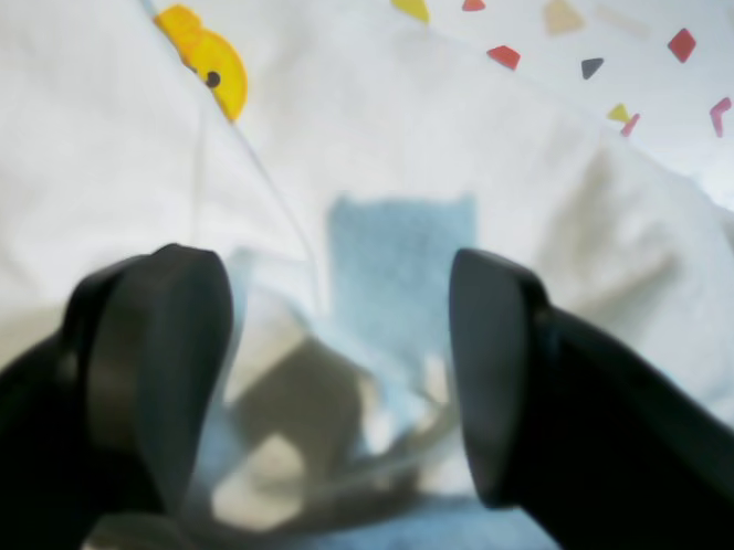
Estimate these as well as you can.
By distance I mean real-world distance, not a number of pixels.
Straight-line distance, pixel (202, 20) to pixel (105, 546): 14 centimeters.
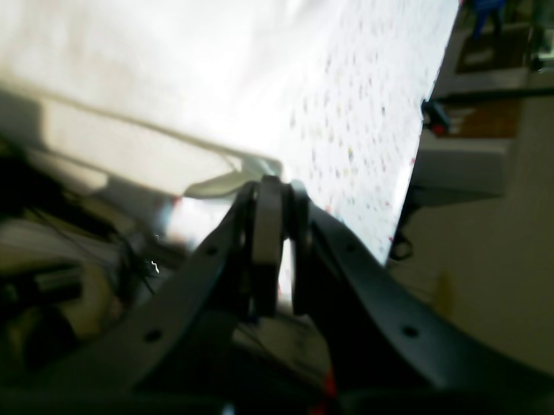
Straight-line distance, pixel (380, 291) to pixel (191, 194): 18 centimeters.
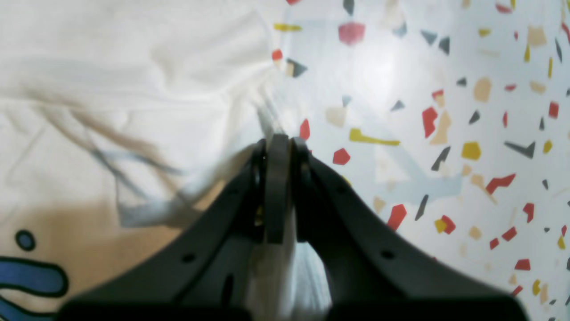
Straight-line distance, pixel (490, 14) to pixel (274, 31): 12 centimeters.
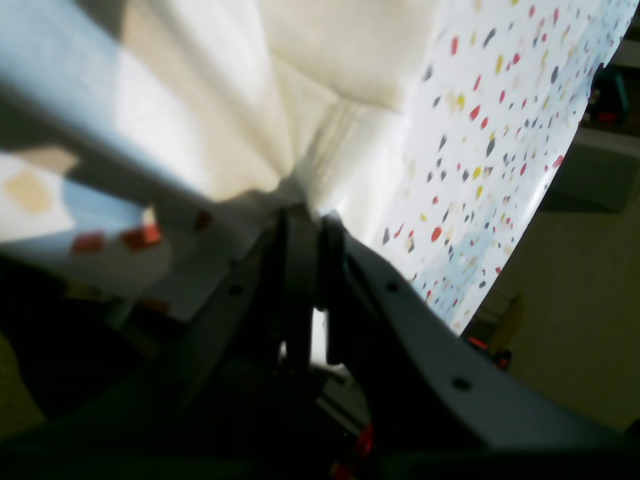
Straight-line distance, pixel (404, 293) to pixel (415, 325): 1 centimeter.
